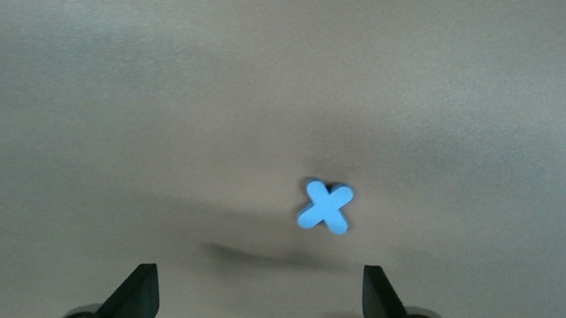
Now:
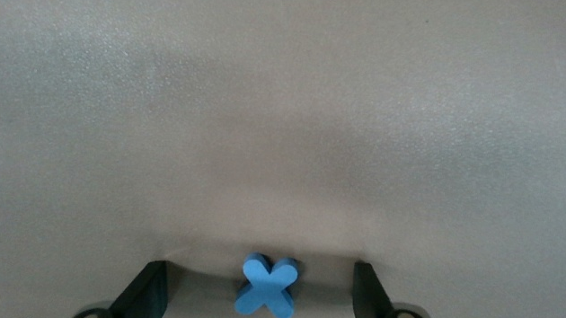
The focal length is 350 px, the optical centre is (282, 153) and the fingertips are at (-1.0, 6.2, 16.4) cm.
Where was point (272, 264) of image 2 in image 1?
[330, 187]
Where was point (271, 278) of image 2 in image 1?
[331, 197]
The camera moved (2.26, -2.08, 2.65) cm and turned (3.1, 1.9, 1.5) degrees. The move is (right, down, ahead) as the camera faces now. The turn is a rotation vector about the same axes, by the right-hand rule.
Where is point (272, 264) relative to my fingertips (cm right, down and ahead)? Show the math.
Match in image 1: (330, 187)
Lens distortion: small
Corrected for the turn = (330, 187) rotated by (-3.1, -1.9, -1.5) degrees = (320, 205)
Parallax in y = 205 - 264 = -59 px
Pixels from centre = 205 - 153 = 52 px
Depth = (focal length * move down - pixels from centre * move ahead) / parallax = (350 * (-2.08) - 52 * 2.65) / (-59) = (-728 - 137.8) / (-59) = -865.8 / (-59) = 14.7 cm
Right of the camera = (x - centre x) * depth / focal length = (272 - 282) * 14.7 / 350 = -0.4 cm
Down from the camera = (y - centre y) * depth / focal length = (264 - 153) * 14.7 / 350 = 4.7 cm
Offset = (right, down, depth) - fingertips = (-0.4, 4.7, 14.7) - (-1.0, 6.2, 16.4) = (0.6, -1.5, -1.7) cm
Would closing now pinch that exact spot? maybe
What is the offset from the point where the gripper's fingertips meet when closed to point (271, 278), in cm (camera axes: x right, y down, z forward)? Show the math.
Match in image 1: (331, 197)
Lens distortion: small
Corrected for the turn = (331, 197) rotated by (-3.1, -1.9, -1.5) degrees = (321, 215)
Parallax in y = 215 - 278 = -63 px
Pixels from centre = 215 - 153 = 62 px
Depth = (focal length * move down - pixels from centre * move ahead) / parallax = (350 * (-2.08) - 62 * 2.65) / (-63) = (-728 - 164.3) / (-63) = -892.3 / (-63) = 14.2 cm
Right of the camera = (x - centre x) * depth / focal length = (271 - 282) * 14.2 / 350 = -0.4 cm
Down from the camera = (y - centre y) * depth / focal length = (278 - 153) * 14.2 / 350 = 5.1 cm
Offset = (right, down, depth) - fingertips = (-0.4, 5.1, 14.2) - (-1.0, 6.2, 16.4) = (0.6, -1.1, -2.2) cm
Would closing now pinch that exact spot? maybe
